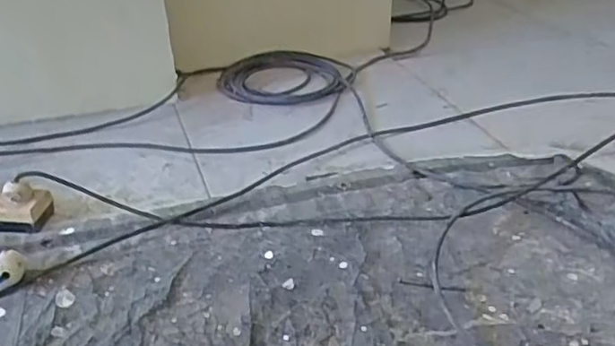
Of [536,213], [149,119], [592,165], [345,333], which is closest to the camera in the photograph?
[345,333]

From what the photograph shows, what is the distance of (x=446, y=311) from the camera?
70.4 cm

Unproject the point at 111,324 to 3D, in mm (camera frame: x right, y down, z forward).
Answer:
(-223, 173, 700)

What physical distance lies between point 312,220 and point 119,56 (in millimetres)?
522

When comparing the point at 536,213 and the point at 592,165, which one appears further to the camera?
the point at 592,165

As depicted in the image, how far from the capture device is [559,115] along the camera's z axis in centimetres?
116.4

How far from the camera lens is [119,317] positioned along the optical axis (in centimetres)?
70.9

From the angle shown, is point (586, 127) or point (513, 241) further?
point (586, 127)

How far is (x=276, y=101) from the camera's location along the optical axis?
117.9 cm

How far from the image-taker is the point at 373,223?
2.743 ft

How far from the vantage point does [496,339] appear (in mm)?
675

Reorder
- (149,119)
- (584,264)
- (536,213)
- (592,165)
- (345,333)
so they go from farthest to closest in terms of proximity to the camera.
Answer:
(149,119) → (592,165) → (536,213) → (584,264) → (345,333)

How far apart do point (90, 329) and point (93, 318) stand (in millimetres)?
17

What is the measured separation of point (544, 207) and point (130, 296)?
0.574 m

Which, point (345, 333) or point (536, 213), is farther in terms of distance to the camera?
point (536, 213)

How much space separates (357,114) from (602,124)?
1.574 ft

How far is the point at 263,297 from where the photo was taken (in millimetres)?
732

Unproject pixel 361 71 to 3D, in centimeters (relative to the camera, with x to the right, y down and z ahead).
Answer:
(11.2, -21.0, 127.1)

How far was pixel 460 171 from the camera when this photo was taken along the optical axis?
3.132ft

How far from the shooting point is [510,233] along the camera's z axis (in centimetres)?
83.2

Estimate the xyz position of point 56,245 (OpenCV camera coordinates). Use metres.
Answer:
(-0.337, 0.097, 0.824)

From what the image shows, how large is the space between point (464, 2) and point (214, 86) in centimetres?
85.3

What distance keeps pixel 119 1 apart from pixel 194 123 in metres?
0.242
